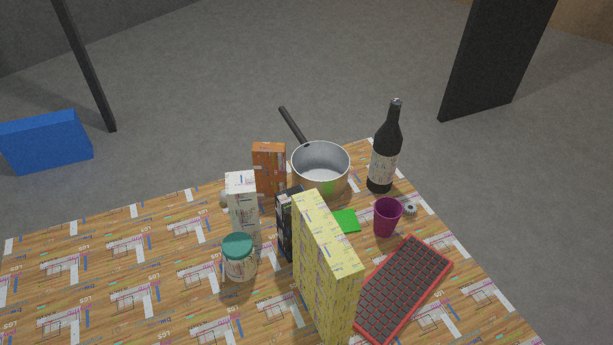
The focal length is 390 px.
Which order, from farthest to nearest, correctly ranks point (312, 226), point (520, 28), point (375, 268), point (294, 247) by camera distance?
point (520, 28)
point (375, 268)
point (294, 247)
point (312, 226)

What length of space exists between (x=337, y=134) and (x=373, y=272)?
150.5cm

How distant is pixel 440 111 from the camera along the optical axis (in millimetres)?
2436

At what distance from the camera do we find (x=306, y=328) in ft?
2.836

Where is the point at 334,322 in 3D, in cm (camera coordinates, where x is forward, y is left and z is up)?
(73.6, -5.4, -28.3)

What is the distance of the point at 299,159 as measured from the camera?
3.873ft

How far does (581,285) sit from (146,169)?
7.147 feet

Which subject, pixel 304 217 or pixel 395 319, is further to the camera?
pixel 395 319

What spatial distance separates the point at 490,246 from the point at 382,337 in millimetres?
1206

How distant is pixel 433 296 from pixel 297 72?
88.29 inches

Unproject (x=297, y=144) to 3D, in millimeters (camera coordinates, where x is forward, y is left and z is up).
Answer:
(2312, 51, 168)

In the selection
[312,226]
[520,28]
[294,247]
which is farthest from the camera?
[520,28]

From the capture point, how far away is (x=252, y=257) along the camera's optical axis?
35.45 inches

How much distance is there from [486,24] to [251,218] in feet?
5.879

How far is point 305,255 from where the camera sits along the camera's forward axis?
77.1cm

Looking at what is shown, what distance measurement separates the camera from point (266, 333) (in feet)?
2.811

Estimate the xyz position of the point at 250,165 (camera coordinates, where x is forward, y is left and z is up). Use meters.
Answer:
(2.180, 0.315, 0.040)

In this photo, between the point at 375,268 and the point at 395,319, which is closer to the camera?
the point at 395,319

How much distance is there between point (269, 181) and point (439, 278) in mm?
503

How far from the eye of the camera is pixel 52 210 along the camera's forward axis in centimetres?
193.6

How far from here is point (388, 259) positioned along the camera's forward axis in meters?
0.977

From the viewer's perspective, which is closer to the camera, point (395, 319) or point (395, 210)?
point (395, 319)

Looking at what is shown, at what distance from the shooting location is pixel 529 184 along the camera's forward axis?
2103 millimetres
